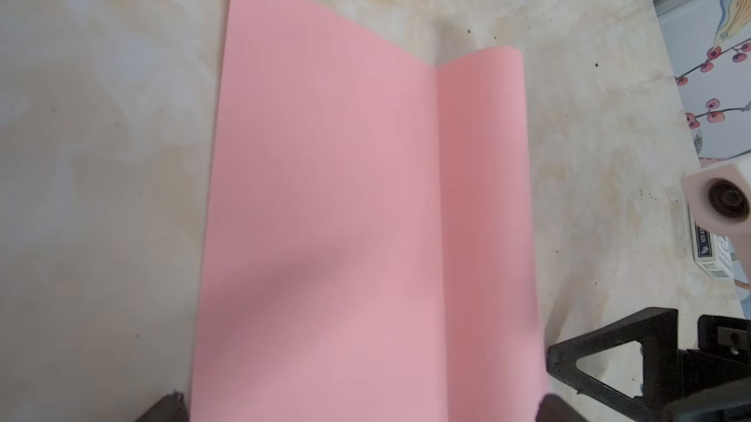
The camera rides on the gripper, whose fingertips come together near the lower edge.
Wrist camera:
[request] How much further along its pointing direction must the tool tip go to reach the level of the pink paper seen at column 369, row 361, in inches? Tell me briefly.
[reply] Approx. 1.3 inches.
